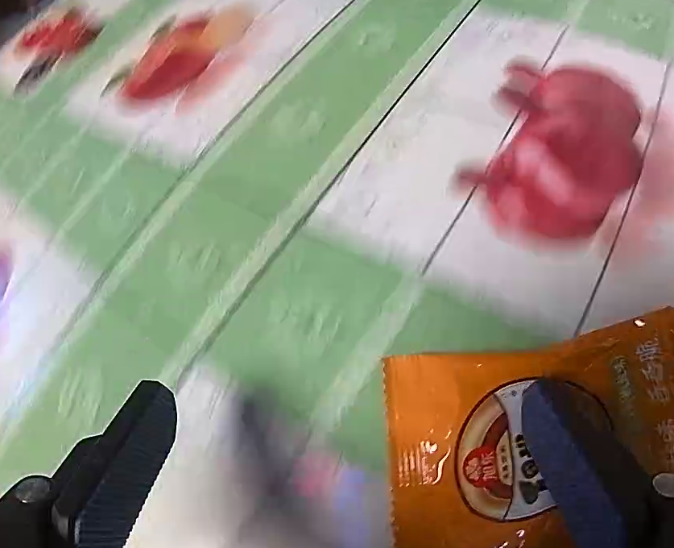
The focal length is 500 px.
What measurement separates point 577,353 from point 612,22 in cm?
16.2

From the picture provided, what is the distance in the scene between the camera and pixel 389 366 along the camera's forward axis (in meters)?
0.126

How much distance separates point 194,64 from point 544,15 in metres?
0.177

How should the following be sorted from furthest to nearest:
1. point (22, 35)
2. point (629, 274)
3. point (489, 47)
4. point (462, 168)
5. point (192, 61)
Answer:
point (22, 35), point (192, 61), point (489, 47), point (462, 168), point (629, 274)

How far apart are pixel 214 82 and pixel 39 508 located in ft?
0.674

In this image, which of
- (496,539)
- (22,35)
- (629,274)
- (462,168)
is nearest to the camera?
(496,539)

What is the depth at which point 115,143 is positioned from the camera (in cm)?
22.2

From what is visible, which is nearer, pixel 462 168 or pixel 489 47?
pixel 462 168

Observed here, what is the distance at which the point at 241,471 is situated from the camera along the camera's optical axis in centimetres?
13.2

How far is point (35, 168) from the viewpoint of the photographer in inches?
9.30

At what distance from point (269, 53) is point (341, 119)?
0.224 feet

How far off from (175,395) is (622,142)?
0.570 feet

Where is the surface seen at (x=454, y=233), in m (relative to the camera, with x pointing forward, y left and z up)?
(0.151, -0.037, 0.013)

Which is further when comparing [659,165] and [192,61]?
[192,61]

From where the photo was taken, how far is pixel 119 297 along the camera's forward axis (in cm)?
17.4

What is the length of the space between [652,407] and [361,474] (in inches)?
3.03

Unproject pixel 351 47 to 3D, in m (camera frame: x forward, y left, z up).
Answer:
(0.209, -0.006, 0.103)

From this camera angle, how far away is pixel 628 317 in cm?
12.4

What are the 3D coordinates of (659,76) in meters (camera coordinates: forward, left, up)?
(0.159, -0.131, 0.079)

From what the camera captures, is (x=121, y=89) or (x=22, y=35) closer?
(x=121, y=89)

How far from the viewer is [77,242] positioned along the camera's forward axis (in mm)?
196

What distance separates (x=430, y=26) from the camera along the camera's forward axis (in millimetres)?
203

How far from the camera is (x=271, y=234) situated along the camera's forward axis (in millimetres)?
169
